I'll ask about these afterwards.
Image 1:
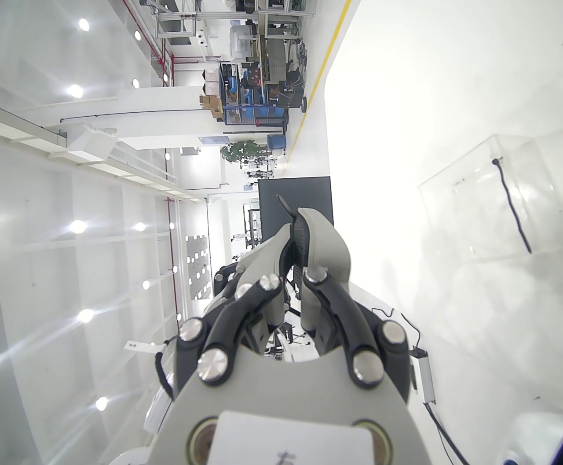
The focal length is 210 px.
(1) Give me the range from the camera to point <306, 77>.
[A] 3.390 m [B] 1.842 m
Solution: [A]
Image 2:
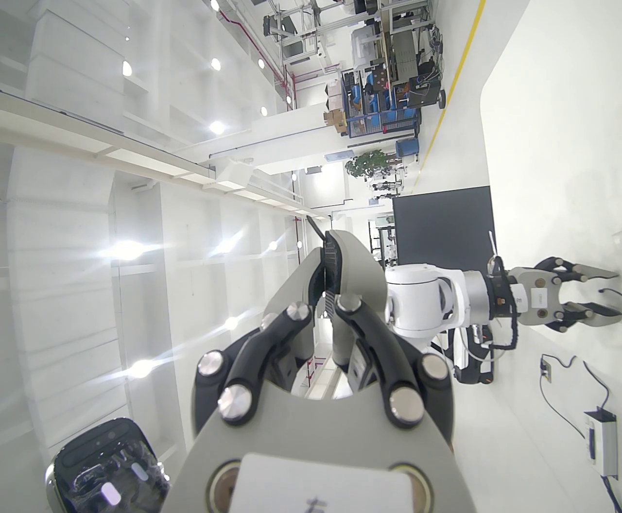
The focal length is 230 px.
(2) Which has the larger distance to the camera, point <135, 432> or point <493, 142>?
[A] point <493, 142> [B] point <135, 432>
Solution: [A]
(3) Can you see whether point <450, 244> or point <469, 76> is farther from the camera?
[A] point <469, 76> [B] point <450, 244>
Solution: [A]
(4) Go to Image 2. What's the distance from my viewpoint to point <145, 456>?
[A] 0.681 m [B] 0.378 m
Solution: [B]
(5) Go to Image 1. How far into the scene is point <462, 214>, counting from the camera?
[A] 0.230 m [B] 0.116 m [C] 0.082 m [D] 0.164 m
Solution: [A]
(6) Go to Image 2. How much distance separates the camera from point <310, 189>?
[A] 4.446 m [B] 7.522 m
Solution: [B]
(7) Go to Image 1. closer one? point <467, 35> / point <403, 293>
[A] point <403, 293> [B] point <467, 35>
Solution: [B]
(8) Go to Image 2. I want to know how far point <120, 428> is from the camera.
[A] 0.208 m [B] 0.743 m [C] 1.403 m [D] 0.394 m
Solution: [D]
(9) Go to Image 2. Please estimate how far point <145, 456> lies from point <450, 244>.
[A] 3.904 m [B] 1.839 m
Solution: [B]
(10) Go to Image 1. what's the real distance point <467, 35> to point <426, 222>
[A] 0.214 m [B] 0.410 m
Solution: [A]
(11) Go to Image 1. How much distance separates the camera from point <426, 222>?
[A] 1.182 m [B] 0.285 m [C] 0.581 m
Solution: [B]
